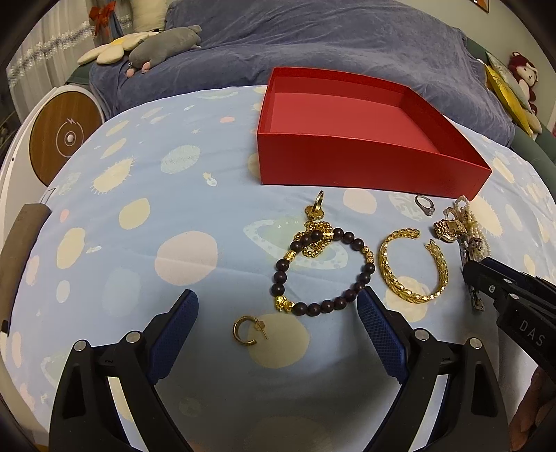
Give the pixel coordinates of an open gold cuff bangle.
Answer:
(412,264)

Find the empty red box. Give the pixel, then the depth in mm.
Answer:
(365,170), 161 mm

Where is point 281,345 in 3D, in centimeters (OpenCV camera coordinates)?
(0.1, 6.2, 10.9)

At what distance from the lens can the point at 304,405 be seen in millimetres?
89

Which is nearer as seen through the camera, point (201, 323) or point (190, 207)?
point (201, 323)

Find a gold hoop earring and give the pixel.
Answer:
(248, 330)

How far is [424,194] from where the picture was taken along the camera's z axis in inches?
6.96

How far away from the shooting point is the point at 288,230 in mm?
153

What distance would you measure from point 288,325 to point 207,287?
5.6cm

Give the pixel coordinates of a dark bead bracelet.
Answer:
[325,271]

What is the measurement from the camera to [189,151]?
214mm

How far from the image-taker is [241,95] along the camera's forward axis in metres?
0.31

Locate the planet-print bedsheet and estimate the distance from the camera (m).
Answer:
(167, 216), 0.162 m

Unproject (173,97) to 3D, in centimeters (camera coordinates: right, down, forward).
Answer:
(-22.2, -28.5, 34.5)

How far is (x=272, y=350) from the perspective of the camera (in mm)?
108

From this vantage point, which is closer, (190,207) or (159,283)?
(159,283)

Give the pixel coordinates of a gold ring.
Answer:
(317, 205)

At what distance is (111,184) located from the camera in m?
0.19

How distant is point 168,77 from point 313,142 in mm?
897

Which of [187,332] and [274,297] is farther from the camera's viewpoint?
[274,297]

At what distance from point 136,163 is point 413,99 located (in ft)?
1.40

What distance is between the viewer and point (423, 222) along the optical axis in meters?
0.16

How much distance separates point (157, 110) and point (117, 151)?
0.14m
